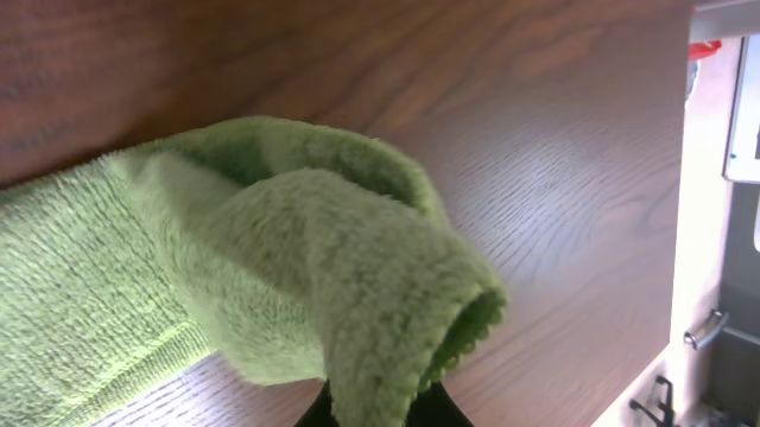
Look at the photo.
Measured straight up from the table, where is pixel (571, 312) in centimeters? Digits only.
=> 0.0
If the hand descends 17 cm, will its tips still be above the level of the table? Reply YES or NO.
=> NO
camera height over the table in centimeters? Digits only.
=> 20.2
